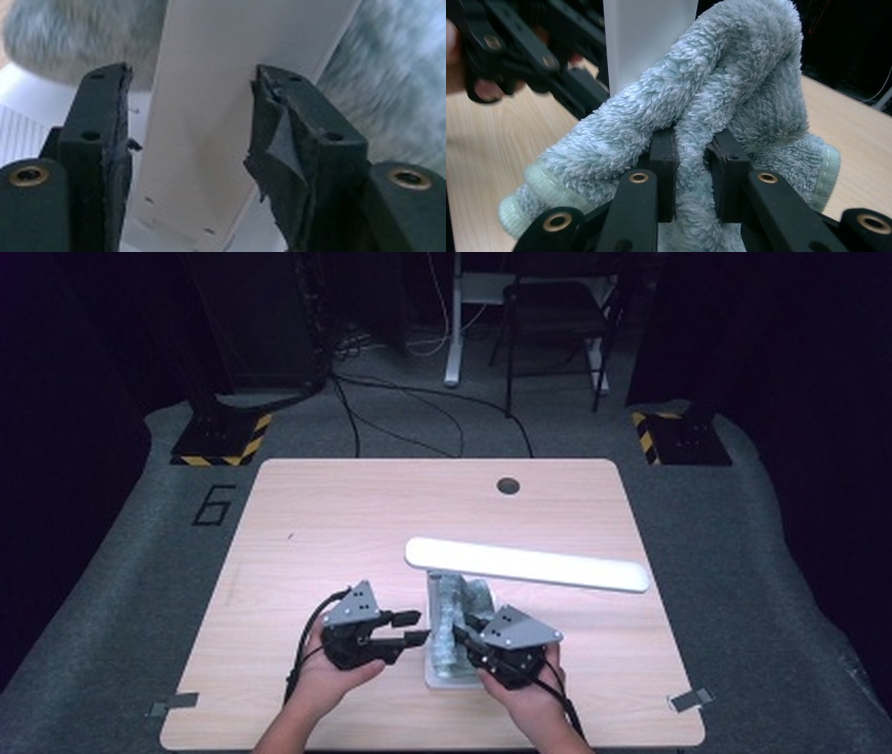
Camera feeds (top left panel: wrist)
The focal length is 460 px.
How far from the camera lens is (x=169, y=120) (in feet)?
0.479

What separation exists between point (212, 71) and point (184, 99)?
0.018 meters

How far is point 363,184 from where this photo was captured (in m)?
0.080

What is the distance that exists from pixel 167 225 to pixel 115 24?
0.086 meters

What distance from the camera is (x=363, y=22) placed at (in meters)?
0.126

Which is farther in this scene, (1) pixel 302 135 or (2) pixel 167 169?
(2) pixel 167 169

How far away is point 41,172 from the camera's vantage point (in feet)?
0.223

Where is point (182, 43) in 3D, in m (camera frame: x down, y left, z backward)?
(-0.021, 0.010, -0.115)

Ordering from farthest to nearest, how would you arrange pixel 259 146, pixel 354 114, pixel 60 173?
pixel 354 114 > pixel 259 146 > pixel 60 173

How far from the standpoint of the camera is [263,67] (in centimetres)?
10.7

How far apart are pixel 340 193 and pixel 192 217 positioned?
0.108m

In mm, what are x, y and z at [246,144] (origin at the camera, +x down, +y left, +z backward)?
(5, -6, -140)

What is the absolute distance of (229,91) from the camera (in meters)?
0.123

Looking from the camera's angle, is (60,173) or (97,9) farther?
(97,9)

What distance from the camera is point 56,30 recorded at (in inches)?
6.15

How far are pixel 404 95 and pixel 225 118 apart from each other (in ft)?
0.155

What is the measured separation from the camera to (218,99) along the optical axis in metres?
0.127

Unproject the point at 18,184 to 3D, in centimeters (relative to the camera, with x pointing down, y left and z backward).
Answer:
(0.9, 3.0, -6.5)

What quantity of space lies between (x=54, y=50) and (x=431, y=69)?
0.392 ft

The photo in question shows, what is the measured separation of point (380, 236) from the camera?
0.235ft

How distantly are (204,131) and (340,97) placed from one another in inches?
1.59

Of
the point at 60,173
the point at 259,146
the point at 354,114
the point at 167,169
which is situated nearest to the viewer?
the point at 60,173

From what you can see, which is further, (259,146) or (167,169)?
(167,169)
